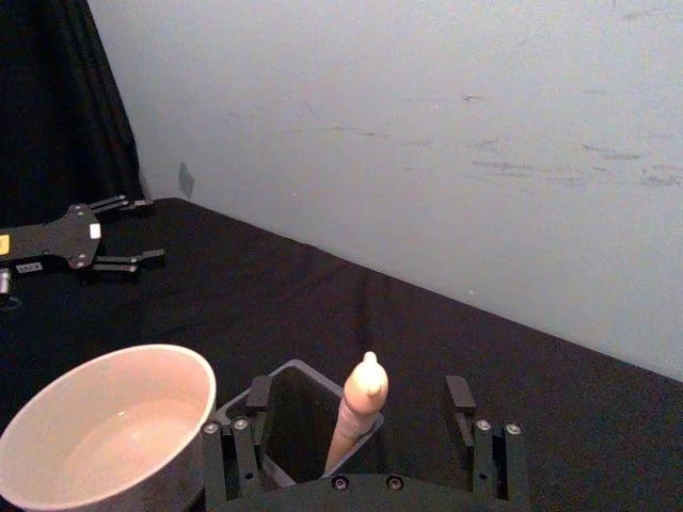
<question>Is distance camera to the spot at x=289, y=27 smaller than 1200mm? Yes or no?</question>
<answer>Yes.</answer>
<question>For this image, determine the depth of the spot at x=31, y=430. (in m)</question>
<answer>0.274m.</answer>
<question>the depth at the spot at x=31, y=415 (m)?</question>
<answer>0.278m.</answer>
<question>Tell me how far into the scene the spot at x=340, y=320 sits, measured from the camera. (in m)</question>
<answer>0.456m.</answer>
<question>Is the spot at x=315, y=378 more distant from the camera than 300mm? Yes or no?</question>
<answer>No.</answer>
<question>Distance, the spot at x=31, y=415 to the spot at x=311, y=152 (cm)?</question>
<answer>40.9cm.</answer>
